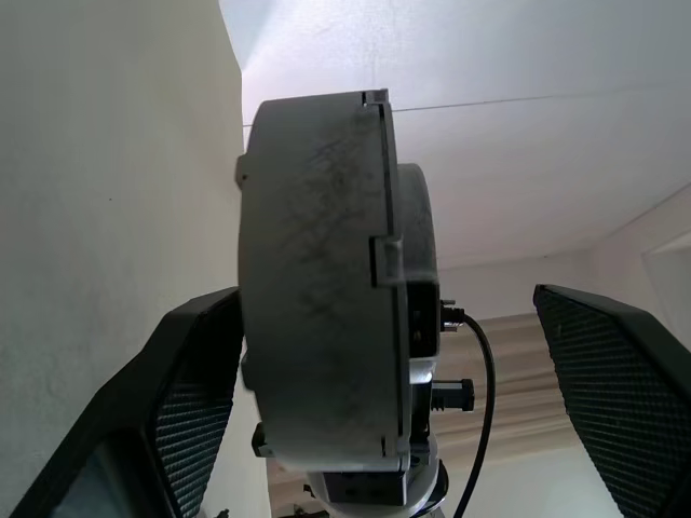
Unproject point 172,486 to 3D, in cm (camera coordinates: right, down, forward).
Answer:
(-2.6, 3.4, 6.2)

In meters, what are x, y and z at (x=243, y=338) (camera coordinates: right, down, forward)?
(-0.021, 0.015, 0.083)

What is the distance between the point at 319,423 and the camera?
0.079 m

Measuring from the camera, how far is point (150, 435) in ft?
0.190

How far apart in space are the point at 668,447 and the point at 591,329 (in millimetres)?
23

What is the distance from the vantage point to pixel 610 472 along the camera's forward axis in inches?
3.02

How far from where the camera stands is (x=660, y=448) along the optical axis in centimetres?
6.4

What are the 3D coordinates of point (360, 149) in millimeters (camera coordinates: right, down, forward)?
(2, -21, 80)

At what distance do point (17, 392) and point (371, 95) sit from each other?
0.177 m

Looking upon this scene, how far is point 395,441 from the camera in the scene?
0.079m

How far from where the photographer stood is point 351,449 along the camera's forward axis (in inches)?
3.19

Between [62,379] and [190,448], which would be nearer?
[190,448]

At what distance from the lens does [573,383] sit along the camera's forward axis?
89 millimetres

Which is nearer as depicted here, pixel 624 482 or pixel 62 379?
pixel 624 482

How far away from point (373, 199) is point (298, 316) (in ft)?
0.080

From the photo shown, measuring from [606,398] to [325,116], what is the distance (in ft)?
0.245

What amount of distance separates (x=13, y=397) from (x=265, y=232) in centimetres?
15.2

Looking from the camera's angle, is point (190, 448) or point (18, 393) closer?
point (190, 448)

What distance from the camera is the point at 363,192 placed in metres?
0.076

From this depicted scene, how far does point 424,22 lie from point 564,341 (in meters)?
0.774

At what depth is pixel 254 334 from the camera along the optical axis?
76mm
